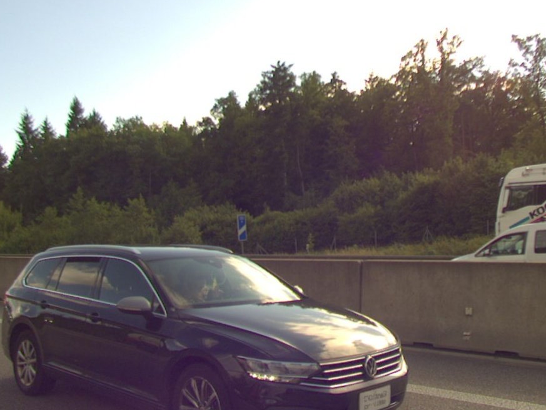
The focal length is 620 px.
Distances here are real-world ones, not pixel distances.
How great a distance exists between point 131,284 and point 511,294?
16.3 ft

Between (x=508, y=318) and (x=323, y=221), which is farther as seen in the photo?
(x=323, y=221)

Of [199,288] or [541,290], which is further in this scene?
[541,290]

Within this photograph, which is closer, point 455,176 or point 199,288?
point 199,288

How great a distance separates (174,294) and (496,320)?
418 cm

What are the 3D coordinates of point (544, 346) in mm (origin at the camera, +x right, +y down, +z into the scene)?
(3252, 1645, 7267)

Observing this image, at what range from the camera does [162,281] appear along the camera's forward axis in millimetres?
6276

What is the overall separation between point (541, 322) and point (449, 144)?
240 ft

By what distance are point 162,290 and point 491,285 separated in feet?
14.1

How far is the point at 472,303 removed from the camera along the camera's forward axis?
26.4ft

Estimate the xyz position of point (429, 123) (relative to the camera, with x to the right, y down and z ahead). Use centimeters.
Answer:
(1989, -999, 7895)

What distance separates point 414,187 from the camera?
143ft

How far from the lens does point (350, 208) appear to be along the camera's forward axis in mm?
50629

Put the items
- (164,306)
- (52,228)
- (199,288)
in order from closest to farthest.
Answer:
1. (164,306)
2. (199,288)
3. (52,228)

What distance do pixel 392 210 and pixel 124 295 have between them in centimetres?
4109

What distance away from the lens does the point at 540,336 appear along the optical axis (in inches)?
290

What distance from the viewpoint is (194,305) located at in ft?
20.4

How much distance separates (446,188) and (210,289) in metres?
37.1

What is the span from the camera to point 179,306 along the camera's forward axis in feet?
20.1

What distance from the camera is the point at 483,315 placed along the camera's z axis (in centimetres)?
796

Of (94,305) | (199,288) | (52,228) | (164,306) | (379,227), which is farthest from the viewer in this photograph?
(52,228)

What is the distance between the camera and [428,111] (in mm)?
78714

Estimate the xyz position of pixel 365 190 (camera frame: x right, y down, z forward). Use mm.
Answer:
(7401, -1080, 49326)
